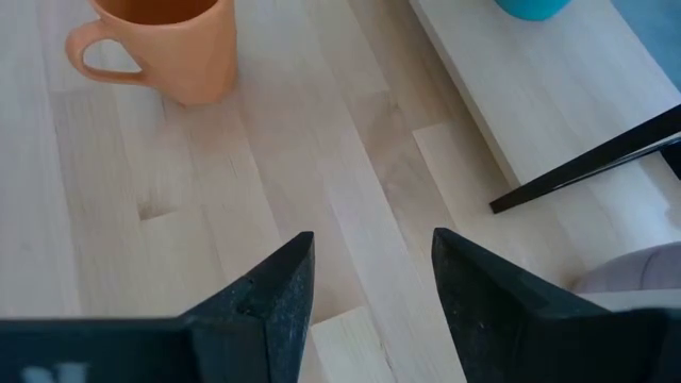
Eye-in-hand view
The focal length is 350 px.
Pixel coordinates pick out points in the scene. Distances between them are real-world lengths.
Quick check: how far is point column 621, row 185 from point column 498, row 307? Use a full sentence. The 3D distance between point column 621, row 185 and point column 498, row 307 comes to 340 mm.
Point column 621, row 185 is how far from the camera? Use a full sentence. The range from the camera to point column 621, row 185 is 320 mm.
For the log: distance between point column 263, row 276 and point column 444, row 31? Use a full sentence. The actual distance between point column 263, row 276 and point column 444, row 31 is close to 303 mm.
